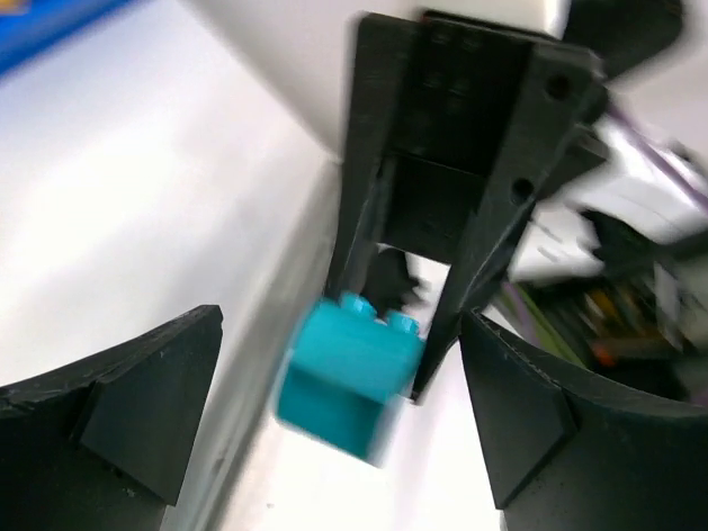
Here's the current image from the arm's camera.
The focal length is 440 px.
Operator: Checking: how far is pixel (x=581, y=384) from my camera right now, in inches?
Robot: 3.3
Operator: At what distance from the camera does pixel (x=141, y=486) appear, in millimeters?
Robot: 97
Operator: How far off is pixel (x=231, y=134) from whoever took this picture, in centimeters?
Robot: 58.8
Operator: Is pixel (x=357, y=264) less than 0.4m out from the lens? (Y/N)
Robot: Y.
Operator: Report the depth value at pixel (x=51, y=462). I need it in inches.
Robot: 2.7
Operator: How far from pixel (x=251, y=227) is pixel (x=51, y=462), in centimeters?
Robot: 50.8
